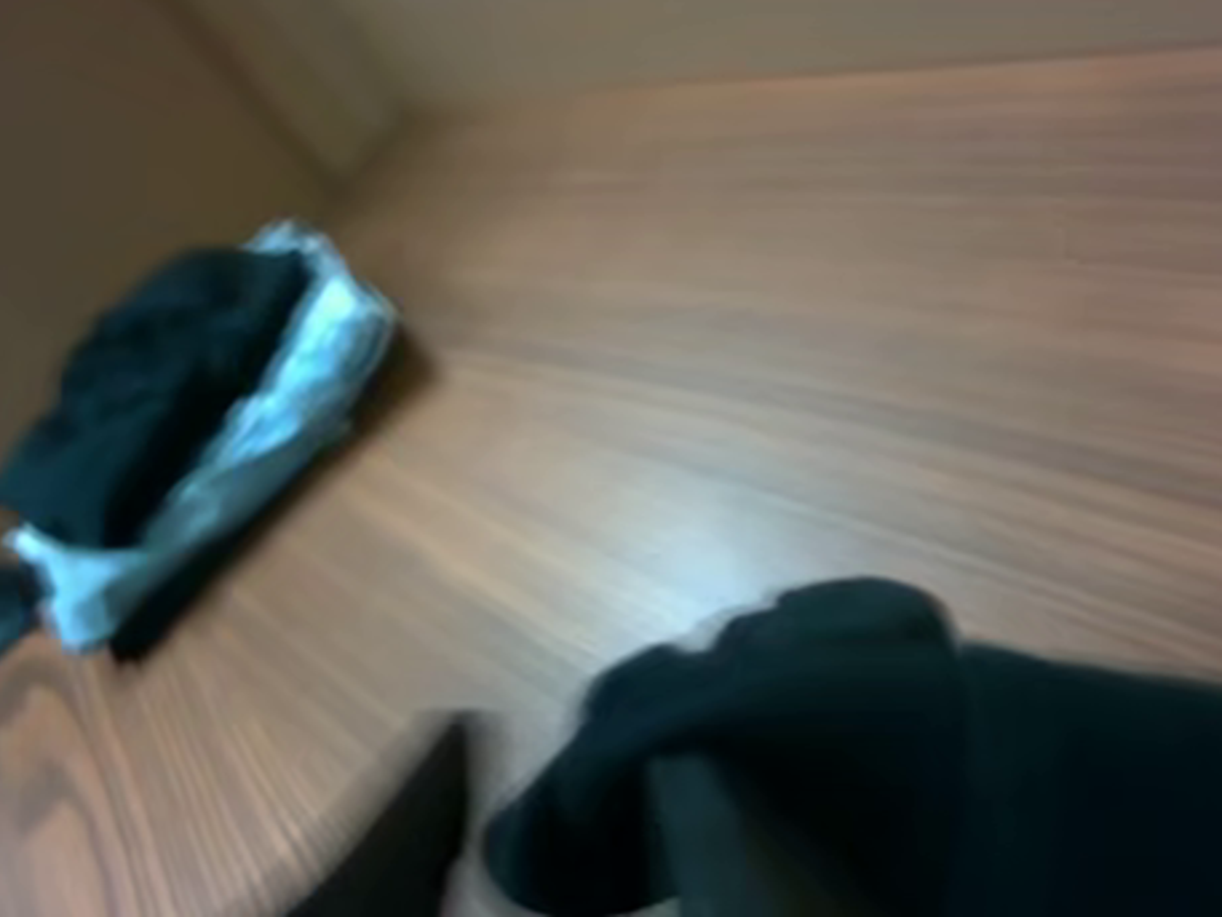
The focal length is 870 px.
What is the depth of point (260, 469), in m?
0.548
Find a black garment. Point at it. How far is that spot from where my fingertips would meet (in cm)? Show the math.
Where the fingertips would meet: at (565, 751), depth: about 9.5 cm
Black garment: at (175, 354), depth: about 57.4 cm
Forward = object depth - fingertip depth = 57.4 - 9.5 = 47.9 cm
Right of the fingertips: about -26.0 cm
Down from the fingertips: about -8.7 cm
Distance = sqrt(forward^2 + right^2 + down^2) = sqrt(47.9^2 + (-26.0)^2 + (-8.7)^2) = 55.2 cm
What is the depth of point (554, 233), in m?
0.591
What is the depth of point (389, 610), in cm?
45.2
